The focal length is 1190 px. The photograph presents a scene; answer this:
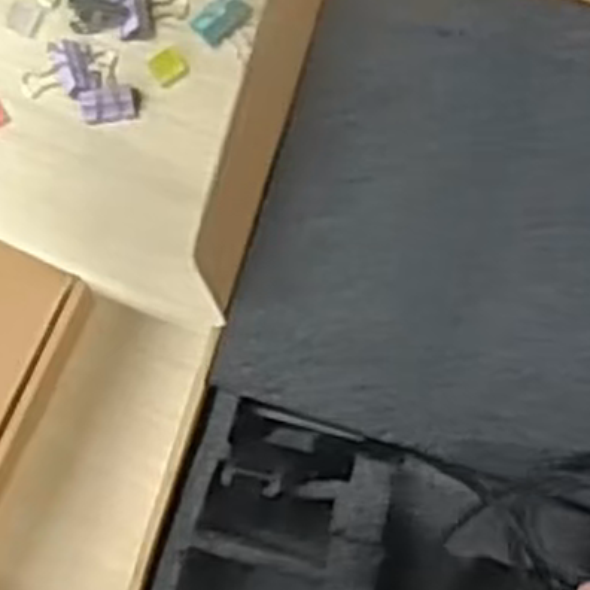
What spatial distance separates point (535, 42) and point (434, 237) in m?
0.111

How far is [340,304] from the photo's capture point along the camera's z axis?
2.092 feet

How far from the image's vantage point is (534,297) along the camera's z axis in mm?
635

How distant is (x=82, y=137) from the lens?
29.01 inches

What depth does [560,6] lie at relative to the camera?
24.61 inches

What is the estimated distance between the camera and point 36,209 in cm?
70.6

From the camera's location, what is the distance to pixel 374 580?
25.19 inches

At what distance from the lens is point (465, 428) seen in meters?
0.638

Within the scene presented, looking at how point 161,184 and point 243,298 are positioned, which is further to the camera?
point 161,184

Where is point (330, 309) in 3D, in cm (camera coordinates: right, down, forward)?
(1.8, 0.8, 63.8)

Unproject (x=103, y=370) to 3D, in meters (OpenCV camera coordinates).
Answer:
(-0.117, 0.046, 0.718)

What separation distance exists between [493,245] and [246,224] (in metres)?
0.130

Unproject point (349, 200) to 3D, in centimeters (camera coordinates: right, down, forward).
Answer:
(2.8, -5.0, 63.4)

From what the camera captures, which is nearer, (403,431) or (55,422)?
(403,431)

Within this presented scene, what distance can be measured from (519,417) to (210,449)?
0.538 feet

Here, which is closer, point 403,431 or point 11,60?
point 403,431

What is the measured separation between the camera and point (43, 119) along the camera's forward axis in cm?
74.0

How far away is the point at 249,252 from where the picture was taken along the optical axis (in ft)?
2.090

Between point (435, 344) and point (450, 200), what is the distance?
0.076 m

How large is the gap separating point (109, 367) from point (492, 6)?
301mm

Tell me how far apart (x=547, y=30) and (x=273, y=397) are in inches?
9.26
